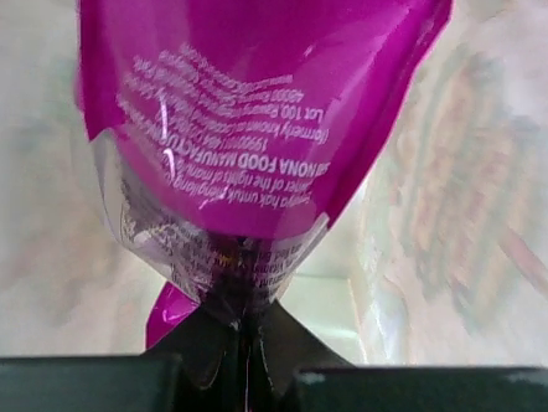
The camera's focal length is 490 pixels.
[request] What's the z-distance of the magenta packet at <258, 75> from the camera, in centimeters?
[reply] about 9.8 cm
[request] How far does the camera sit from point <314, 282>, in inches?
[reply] about 12.3 in
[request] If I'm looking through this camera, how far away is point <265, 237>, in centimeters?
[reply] about 9.9 cm
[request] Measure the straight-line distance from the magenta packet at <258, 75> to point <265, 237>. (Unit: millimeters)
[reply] about 33 mm
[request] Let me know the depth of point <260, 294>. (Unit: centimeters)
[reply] about 10.5 cm
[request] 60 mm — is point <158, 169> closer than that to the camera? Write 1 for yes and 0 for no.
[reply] 0
